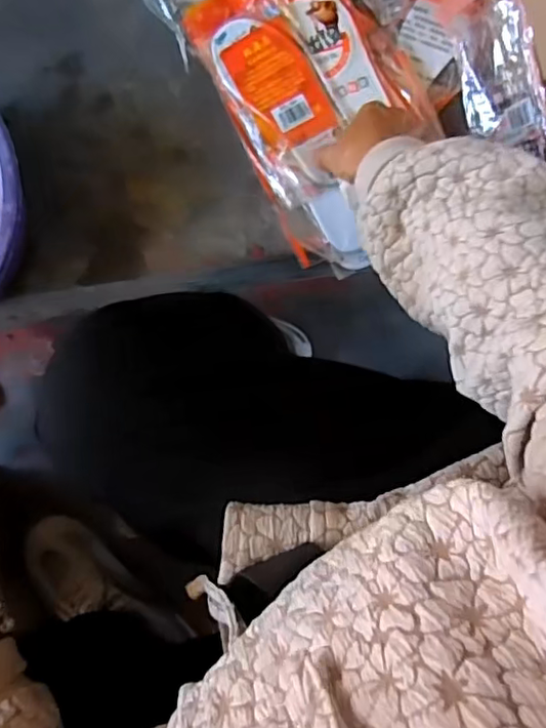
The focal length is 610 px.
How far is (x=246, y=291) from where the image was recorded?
0.710 metres

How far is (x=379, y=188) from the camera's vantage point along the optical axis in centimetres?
39.4

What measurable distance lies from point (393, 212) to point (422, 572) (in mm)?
258

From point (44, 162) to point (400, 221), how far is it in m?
0.379

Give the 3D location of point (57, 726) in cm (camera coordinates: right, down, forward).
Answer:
(-11.1, 18.3, 32.1)

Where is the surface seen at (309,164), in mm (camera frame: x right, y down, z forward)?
(33, -186, 547)

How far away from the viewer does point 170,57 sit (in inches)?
22.76

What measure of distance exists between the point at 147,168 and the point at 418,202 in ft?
0.974

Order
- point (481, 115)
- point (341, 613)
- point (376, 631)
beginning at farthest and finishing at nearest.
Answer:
point (481, 115)
point (341, 613)
point (376, 631)

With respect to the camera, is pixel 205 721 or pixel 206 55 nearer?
pixel 205 721

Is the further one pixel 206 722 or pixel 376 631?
pixel 206 722

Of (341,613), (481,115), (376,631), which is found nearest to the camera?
(376,631)

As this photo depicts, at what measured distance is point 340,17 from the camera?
54.7 centimetres

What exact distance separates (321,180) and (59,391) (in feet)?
1.085

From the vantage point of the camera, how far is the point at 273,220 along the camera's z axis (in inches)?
22.51

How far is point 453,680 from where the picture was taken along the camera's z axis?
0.562 ft

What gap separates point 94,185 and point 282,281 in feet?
0.799

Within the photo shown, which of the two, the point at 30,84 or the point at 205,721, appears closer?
the point at 205,721

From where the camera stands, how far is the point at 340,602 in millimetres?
225

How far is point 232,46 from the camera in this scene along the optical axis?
1.810ft

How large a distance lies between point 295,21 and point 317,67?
0.050 m

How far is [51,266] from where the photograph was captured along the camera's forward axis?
0.586 meters

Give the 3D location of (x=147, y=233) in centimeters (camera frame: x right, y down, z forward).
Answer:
(-12.4, -13.0, 57.8)
